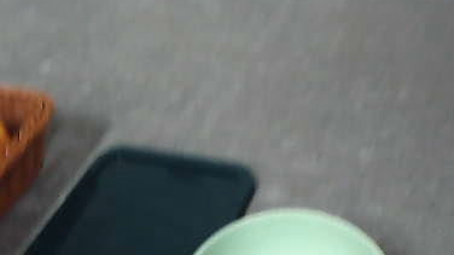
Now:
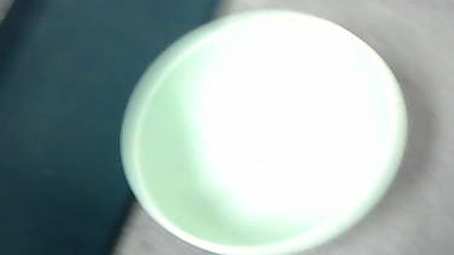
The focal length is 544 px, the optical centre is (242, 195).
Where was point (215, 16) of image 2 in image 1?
[243, 207]
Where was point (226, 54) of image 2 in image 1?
[253, 240]
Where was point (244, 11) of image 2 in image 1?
[269, 207]
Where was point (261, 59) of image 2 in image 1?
[281, 244]
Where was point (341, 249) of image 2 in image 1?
out of view
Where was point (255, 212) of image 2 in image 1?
out of view
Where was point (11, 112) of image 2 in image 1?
out of view
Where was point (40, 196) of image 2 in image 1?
out of view
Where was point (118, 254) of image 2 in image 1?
out of view
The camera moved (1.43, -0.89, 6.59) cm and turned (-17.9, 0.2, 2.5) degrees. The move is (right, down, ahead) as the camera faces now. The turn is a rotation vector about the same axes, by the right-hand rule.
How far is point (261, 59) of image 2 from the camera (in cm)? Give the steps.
Same point in image 1: (281, 244)
Lens distortion: small
With the camera's turn undone = (281, 244) rotated by (17.9, -0.2, -2.5) degrees = (278, 70)
Parallax in x = 278 - 261 = 17 px
Pixels from centre = 278 - 242 = 36 px
Depth = (focal length * move right - pixels from centre * move ahead) / parallax = (544 * 1.43 - 36 * 6.59) / 17 = (777.92 - 237.24) / 17 = 540.68 / 17 = 31.8 cm
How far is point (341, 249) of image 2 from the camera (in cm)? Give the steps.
Same point in image 1: out of view, so can't triangulate
Estimated depth: about 29.4 cm
